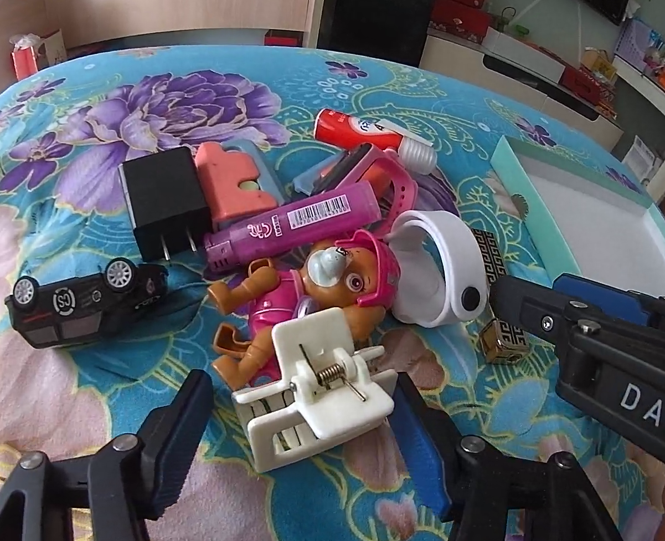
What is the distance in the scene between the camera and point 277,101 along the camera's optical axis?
26.1cm

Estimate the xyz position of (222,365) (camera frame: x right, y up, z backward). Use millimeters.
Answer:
(-36, -31, -104)

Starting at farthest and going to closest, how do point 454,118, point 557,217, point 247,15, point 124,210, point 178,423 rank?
1. point 247,15
2. point 454,118
3. point 557,217
4. point 124,210
5. point 178,423

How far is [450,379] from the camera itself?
0.140 m

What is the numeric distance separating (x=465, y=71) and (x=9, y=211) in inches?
57.92

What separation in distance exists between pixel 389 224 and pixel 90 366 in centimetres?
16.6

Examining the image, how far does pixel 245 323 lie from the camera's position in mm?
137

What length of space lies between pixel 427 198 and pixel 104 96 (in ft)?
0.999

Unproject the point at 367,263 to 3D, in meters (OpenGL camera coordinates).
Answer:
(0.014, 0.003, -0.129)

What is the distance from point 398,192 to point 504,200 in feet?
0.354

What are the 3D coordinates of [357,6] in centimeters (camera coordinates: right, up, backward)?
(11.8, 92.4, -92.8)

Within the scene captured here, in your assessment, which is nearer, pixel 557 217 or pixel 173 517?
pixel 173 517

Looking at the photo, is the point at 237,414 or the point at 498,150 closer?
the point at 237,414

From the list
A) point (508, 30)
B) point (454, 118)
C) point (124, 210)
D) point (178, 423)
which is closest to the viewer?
point (178, 423)

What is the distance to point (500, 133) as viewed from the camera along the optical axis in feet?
1.038

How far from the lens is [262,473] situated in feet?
0.335

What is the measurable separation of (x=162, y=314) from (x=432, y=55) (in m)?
1.375

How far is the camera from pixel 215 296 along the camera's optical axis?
11.2cm

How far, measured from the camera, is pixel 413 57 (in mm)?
1093

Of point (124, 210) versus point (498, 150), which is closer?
point (124, 210)

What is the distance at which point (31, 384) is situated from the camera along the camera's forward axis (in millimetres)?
95

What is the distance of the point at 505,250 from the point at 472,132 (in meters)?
0.158

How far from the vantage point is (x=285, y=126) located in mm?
238
